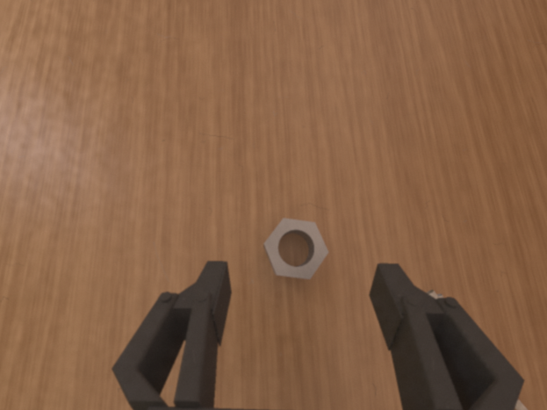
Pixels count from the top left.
How much farther from the viewer is point (x=87, y=11) than the nut at (x=311, y=240) in mm?

approx. 53mm

How far is point (x=50, y=128) to the nut at (x=311, y=240) in mm?

approx. 224mm

If I'm looking through this camera, how far away is point (x=463, y=186) in mm?

approx. 215mm

What depth does the camera see point (x=50, y=128) at in mm?

approx. 204mm

Work out how far point (x=471, y=224) is from the camera's viewpoint. I need it in mm.

approx. 207mm

Depth reading at point (x=117, y=111) in mm?

approx. 211mm

How long would a straight line from point (x=168, y=62) to point (x=471, y=224) be in mm?

approx. 290mm

